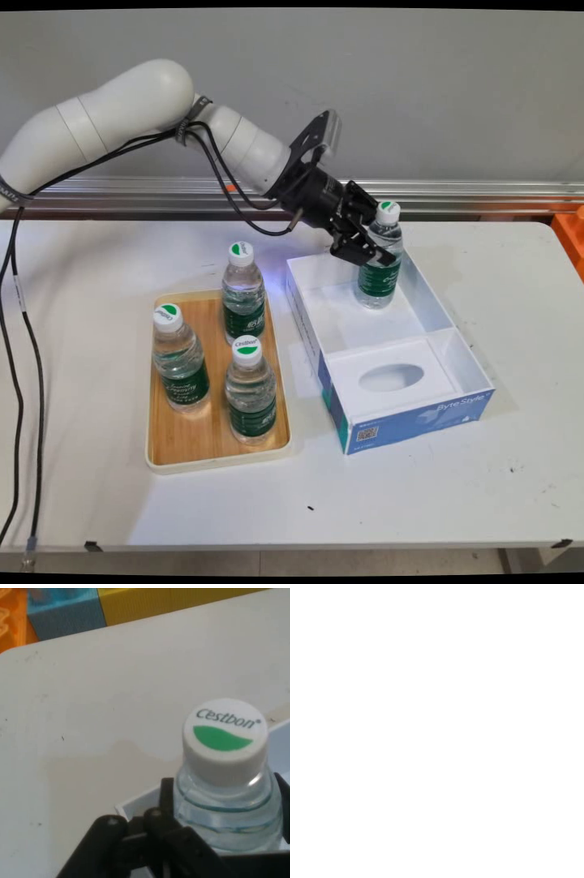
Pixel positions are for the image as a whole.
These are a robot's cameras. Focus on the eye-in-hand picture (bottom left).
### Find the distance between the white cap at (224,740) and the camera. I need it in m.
Roughly 0.138 meters.

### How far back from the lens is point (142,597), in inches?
Roughly 29.6 inches.

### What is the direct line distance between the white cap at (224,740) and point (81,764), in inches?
Roughly 9.9 inches.

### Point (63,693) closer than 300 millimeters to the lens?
No.

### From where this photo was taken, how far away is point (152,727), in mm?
Roughly 388 millimeters.

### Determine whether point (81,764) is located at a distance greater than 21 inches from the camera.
No.

